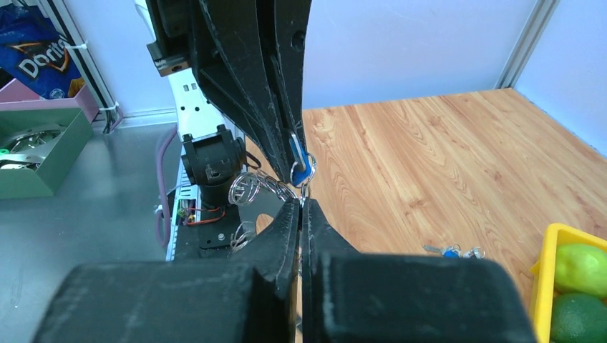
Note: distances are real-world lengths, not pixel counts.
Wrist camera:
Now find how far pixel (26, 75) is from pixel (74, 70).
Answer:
about 8.7 cm
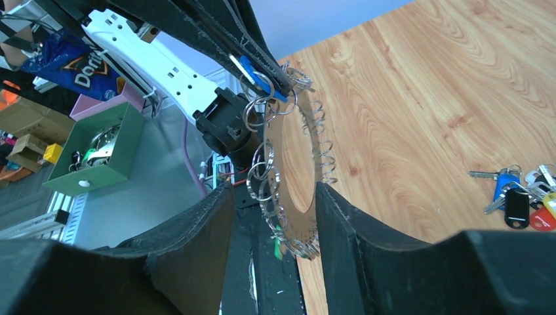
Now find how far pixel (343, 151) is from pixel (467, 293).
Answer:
about 43.4 cm
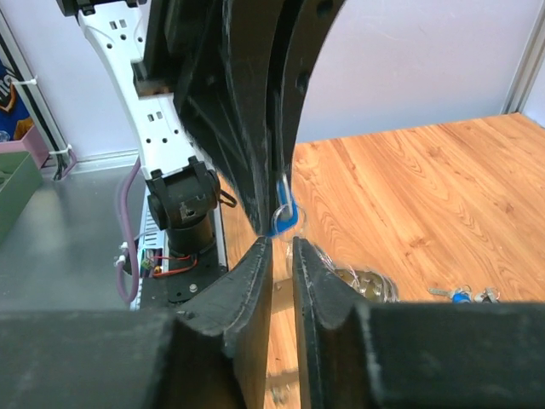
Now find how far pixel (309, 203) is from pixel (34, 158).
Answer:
about 52.5 cm
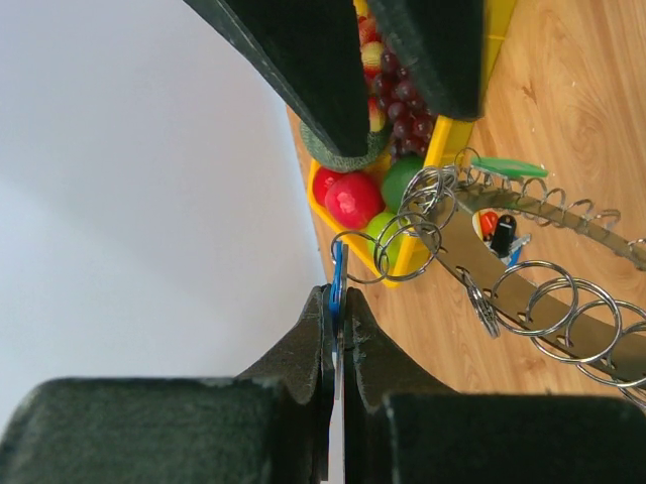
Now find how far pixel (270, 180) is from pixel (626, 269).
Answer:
about 62.9 cm
